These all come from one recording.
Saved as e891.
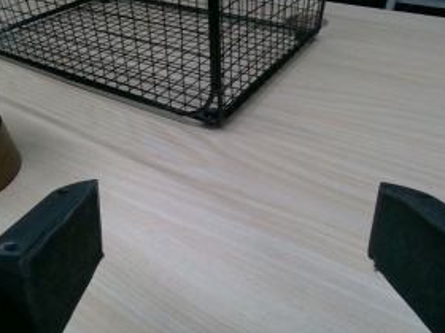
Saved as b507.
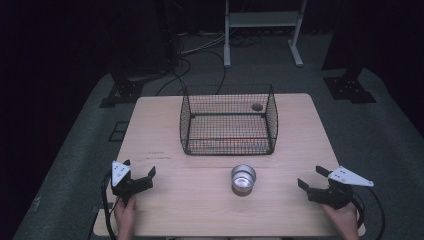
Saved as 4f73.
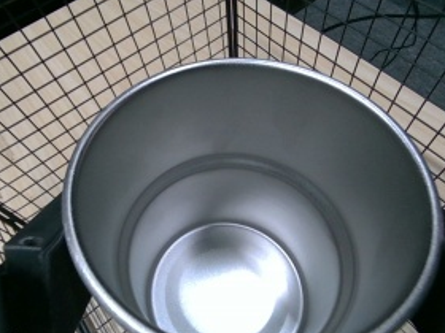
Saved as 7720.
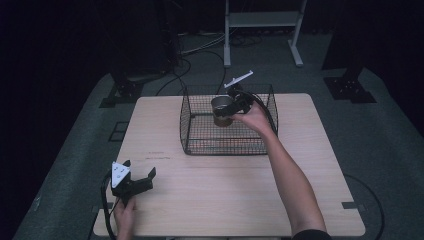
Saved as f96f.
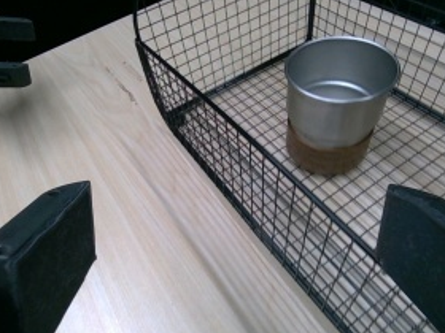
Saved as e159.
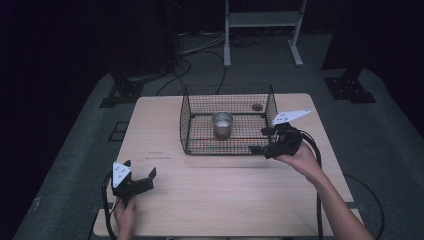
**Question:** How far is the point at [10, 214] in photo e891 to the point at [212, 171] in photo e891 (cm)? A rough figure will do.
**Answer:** 12

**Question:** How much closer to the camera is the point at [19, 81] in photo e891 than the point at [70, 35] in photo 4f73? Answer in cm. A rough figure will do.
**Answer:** 7

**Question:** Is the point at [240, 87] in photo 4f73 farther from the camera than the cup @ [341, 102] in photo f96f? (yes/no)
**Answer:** no

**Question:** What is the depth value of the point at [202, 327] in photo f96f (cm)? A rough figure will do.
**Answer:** 24

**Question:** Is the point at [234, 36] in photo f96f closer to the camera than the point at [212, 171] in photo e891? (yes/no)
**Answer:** no

